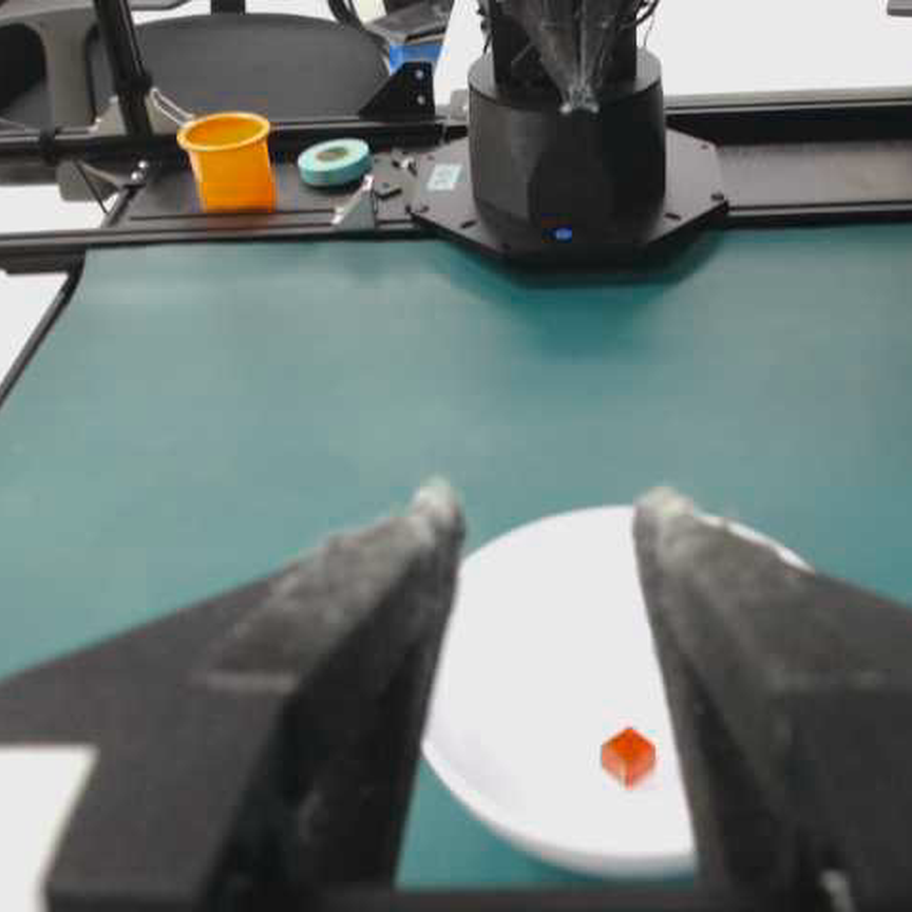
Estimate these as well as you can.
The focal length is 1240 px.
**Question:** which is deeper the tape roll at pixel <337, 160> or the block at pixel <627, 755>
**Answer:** The tape roll is further.

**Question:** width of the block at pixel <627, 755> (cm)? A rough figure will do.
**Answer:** Somewhere near 2 centimeters.

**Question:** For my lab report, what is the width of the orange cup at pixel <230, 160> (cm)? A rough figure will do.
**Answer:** Just about 5 centimeters.

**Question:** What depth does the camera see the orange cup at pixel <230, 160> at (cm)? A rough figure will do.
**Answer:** 79 centimeters, roughly.

